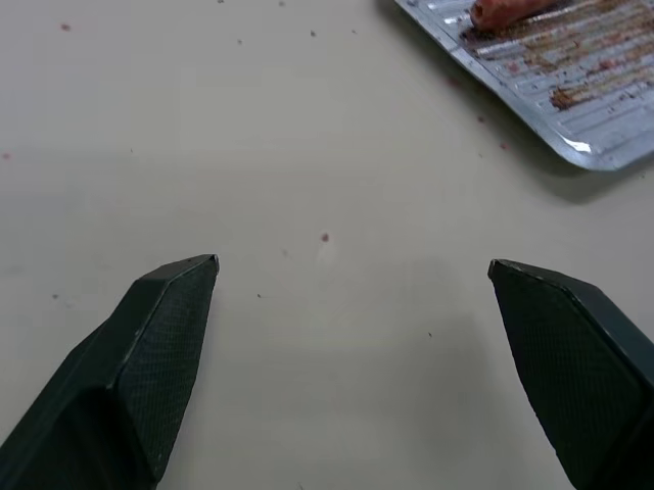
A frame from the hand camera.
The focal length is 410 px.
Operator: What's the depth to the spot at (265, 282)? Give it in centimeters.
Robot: 11
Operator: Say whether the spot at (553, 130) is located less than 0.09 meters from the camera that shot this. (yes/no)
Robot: no
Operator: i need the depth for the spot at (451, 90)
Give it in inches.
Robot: 6
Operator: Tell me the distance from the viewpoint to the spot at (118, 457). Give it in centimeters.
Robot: 6
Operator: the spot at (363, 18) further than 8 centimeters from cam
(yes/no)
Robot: yes
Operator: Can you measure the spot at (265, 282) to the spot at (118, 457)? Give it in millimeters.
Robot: 58
